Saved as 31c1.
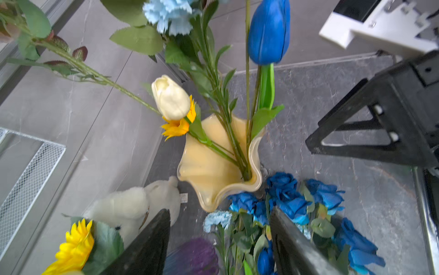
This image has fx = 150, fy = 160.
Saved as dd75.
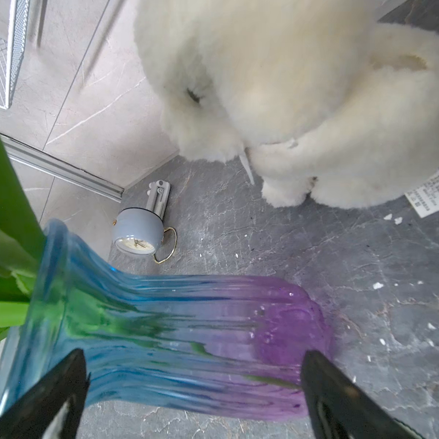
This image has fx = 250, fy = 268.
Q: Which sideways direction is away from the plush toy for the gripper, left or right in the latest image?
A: left
